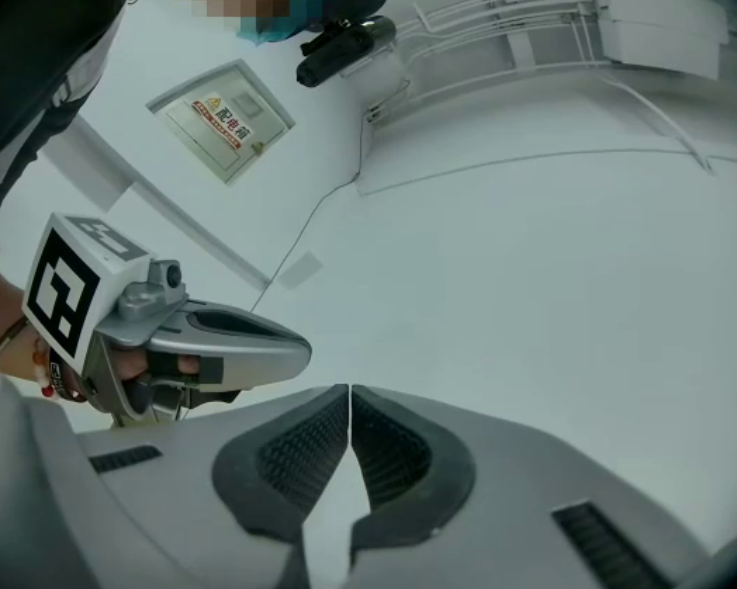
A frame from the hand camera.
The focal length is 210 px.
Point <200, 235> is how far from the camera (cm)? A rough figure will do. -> approx. 64 centimeters
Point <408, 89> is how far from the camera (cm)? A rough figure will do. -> approx. 117 centimeters
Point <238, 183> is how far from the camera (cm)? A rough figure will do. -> approx. 71 centimeters
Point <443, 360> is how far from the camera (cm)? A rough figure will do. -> approx. 49 centimeters
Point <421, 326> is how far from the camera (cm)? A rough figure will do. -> approx. 57 centimeters
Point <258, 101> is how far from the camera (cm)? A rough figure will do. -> approx. 73 centimeters
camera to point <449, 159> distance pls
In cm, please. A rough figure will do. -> approx. 90 centimeters
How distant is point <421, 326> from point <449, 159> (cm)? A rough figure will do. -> approx. 85 centimeters
